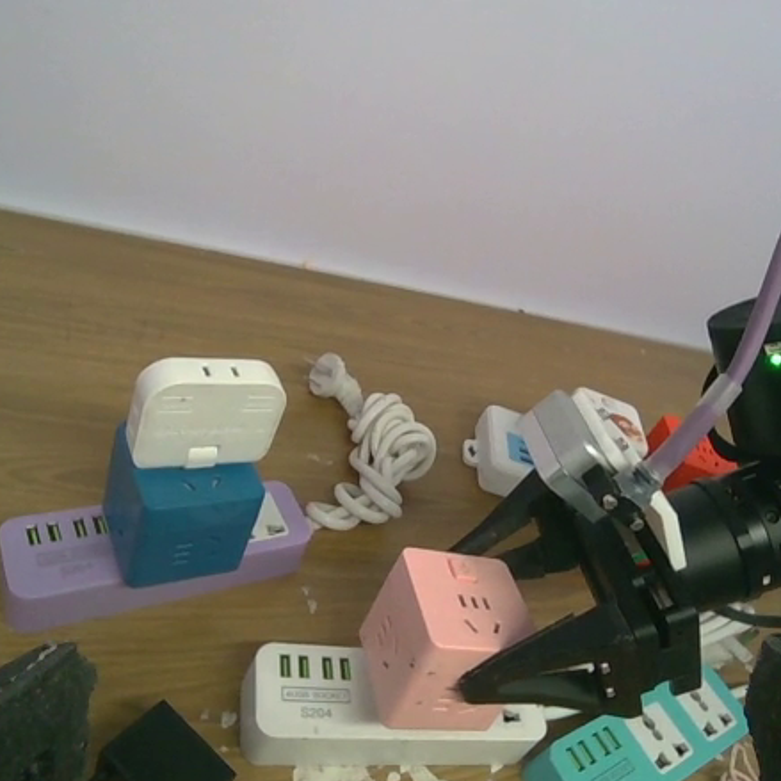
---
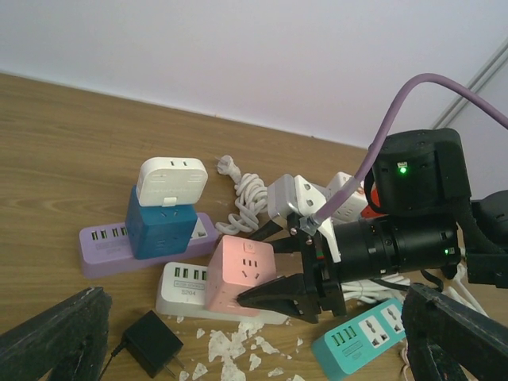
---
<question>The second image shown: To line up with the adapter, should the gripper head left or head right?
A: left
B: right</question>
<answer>A</answer>
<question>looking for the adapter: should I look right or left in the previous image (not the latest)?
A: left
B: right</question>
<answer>A</answer>
